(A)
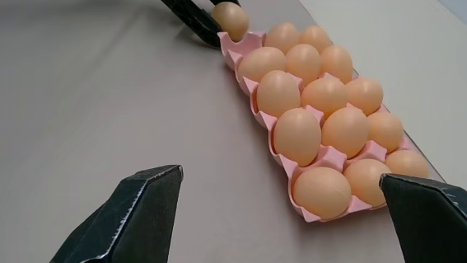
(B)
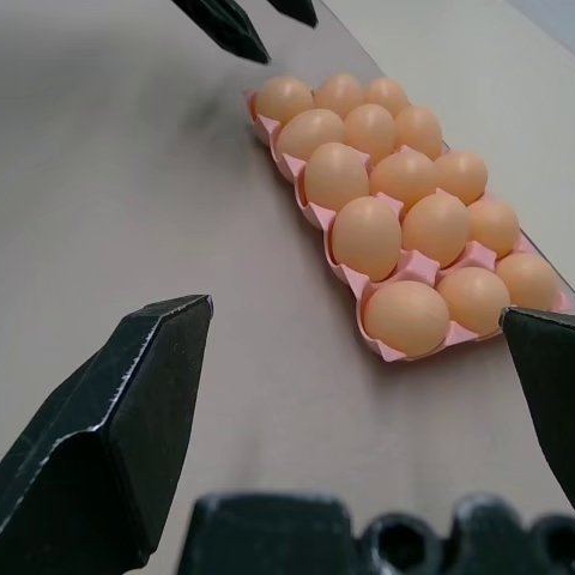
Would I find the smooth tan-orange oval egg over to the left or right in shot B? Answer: Right
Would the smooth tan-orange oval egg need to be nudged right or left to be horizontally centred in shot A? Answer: Left
